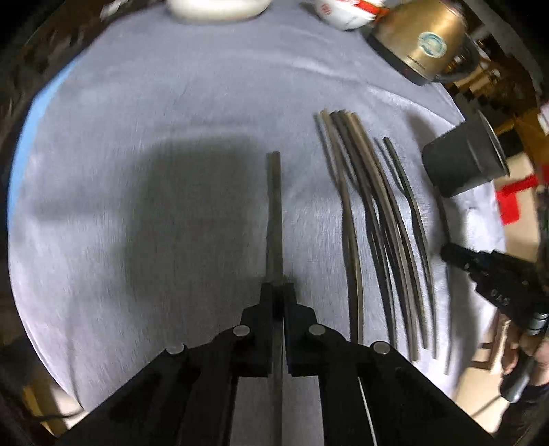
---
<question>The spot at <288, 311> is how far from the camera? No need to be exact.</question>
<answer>91 millimetres.</answer>
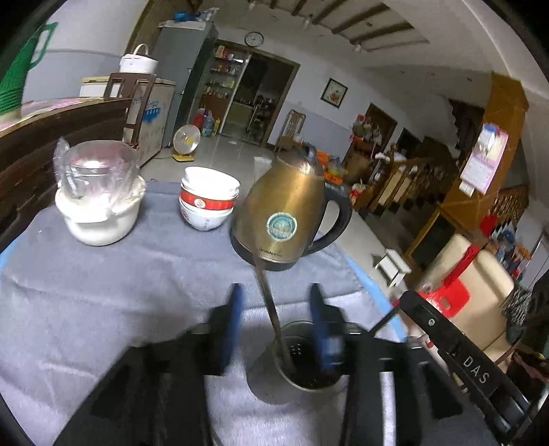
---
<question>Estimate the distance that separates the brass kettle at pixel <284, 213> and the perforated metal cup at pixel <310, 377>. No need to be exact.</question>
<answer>241 millimetres.</answer>
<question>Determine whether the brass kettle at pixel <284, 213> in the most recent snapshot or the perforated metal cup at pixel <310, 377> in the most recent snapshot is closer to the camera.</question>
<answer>The perforated metal cup.</answer>
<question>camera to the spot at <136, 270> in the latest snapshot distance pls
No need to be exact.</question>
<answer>268 millimetres.</answer>
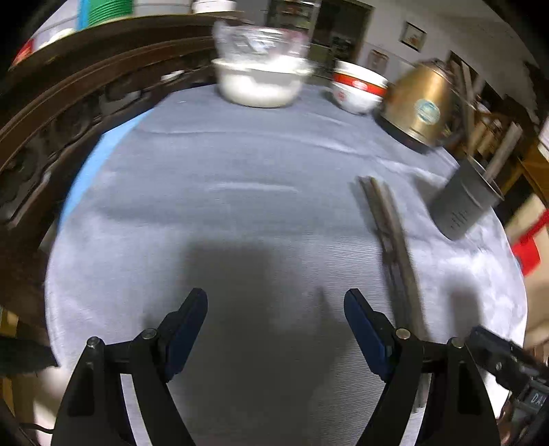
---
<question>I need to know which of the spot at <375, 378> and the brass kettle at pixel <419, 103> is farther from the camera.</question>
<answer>The brass kettle at pixel <419, 103>.</answer>
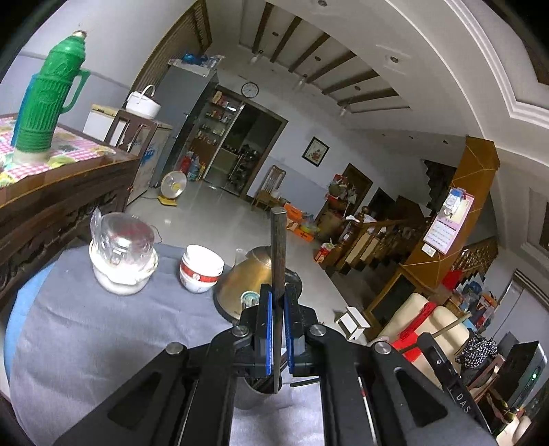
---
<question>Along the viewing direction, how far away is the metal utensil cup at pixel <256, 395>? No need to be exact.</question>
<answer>284 millimetres.</answer>
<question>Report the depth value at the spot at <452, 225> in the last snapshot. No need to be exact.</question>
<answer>1562 millimetres.</answer>
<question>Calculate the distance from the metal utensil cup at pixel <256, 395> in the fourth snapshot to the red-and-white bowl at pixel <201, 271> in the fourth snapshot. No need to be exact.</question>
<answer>326 millimetres.</answer>
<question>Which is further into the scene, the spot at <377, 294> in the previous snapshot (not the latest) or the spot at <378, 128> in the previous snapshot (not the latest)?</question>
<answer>The spot at <378, 128> in the previous snapshot (not the latest).</answer>
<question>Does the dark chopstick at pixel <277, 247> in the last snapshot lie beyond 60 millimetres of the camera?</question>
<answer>Yes.</answer>
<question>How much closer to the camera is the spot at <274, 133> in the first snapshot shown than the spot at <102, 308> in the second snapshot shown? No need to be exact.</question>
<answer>64 millimetres.</answer>
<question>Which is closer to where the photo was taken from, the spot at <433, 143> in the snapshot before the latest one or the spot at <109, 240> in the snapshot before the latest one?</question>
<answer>The spot at <109, 240> in the snapshot before the latest one.</answer>
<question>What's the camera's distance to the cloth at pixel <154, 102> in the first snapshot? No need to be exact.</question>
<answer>115 millimetres.</answer>
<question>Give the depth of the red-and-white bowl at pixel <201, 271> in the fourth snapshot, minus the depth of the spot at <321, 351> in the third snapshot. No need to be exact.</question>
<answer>380 millimetres.</answer>
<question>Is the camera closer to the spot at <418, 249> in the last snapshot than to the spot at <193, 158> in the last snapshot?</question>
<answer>Yes.</answer>
